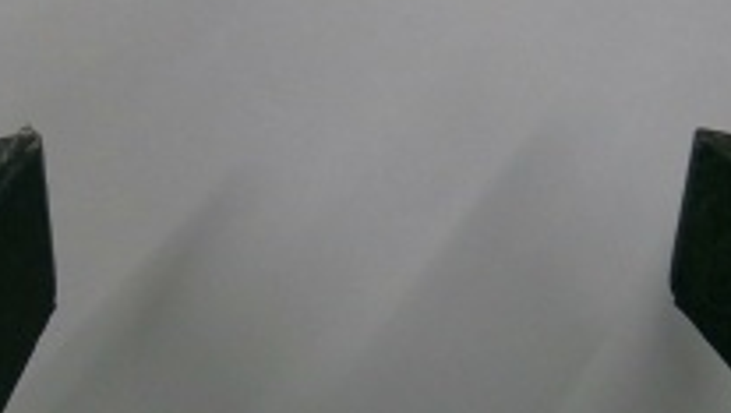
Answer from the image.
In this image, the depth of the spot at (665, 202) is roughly 0.126 m.
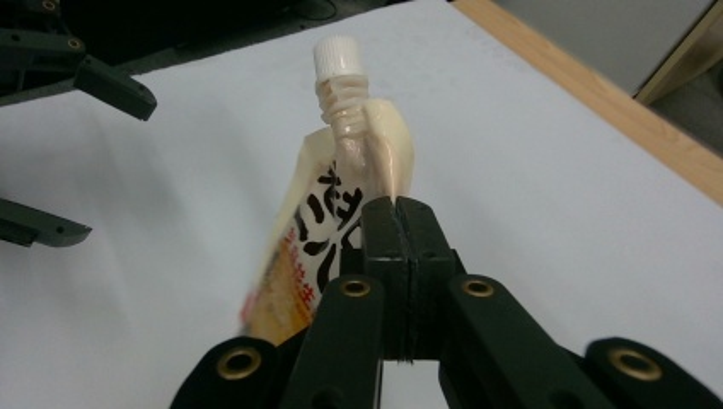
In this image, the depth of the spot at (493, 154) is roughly 0.303 m.
